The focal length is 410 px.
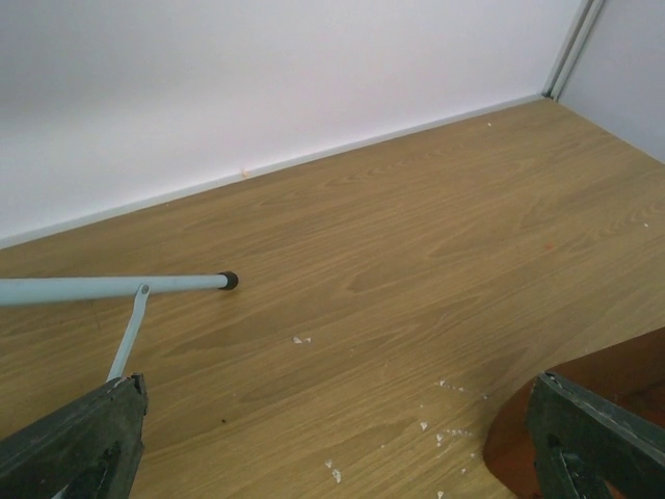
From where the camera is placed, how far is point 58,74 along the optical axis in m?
0.402

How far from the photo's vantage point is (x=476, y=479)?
0.319 metres

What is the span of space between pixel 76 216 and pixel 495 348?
0.511m

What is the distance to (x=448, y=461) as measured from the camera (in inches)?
12.91

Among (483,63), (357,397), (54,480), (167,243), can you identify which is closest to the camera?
(54,480)

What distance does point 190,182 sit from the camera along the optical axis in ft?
1.824

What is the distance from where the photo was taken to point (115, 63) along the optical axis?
0.419 metres

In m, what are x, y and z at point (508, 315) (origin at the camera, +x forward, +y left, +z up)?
(0.425, -0.186, -0.064)

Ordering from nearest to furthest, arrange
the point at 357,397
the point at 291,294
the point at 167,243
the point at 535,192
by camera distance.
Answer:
the point at 357,397, the point at 291,294, the point at 167,243, the point at 535,192

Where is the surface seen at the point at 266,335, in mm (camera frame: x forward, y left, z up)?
(398, 63, -79)

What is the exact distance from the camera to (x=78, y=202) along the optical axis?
0.497 metres

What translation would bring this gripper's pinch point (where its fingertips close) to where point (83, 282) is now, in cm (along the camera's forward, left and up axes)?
(13.7, 14.3, 1.8)

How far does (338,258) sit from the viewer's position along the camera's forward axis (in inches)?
18.46

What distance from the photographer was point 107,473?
82 mm

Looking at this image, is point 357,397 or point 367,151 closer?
point 357,397

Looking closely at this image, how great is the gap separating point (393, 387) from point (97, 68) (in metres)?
0.432

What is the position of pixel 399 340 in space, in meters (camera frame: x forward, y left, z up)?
(0.401, -0.067, -0.085)

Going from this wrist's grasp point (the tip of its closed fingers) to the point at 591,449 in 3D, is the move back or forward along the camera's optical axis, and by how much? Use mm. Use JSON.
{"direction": "back", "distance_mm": 24}

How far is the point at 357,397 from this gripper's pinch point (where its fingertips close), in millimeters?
282

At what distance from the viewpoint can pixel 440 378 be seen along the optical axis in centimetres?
37.5

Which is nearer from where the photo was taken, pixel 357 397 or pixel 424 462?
pixel 424 462

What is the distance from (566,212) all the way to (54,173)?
0.637 meters

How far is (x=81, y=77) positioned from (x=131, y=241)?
0.585ft

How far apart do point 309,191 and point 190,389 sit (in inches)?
11.46

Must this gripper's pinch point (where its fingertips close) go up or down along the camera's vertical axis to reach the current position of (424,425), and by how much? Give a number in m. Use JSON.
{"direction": "down", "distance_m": 0.112}

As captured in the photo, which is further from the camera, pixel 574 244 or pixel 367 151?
pixel 367 151

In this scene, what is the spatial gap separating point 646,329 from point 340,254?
33.2 centimetres
